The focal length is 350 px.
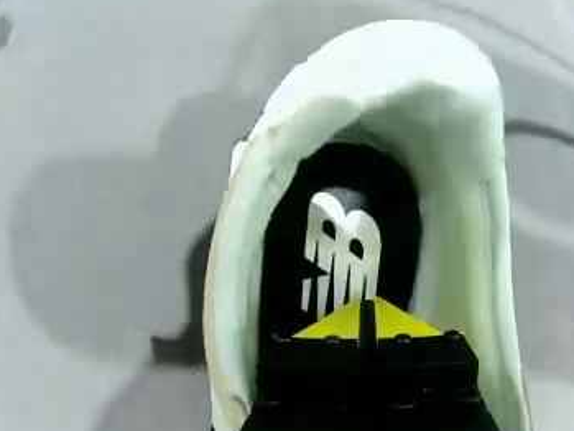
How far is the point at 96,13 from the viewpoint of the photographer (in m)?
0.164

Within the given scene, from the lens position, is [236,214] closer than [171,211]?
Yes

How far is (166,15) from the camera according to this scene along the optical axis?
16.7cm

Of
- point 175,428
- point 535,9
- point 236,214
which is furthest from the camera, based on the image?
point 535,9

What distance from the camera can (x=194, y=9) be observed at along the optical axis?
168 mm

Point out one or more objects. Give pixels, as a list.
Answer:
- insole [339,244]

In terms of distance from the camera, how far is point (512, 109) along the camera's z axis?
0.176 m

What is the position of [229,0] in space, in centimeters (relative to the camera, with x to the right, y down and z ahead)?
(-3.8, -11.8, 16.9)

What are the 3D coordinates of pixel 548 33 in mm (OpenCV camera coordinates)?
(192, -137, 181)

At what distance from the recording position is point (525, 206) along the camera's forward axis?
0.570 ft

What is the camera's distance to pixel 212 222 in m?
0.165

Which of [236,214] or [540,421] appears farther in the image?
[540,421]

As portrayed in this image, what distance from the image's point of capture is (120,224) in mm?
162

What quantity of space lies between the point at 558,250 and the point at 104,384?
0.284 meters

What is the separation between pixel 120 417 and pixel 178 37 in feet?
0.689

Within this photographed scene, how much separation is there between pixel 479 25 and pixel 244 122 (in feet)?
0.539

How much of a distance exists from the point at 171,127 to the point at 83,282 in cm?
9.4

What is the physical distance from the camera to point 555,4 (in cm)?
18.4
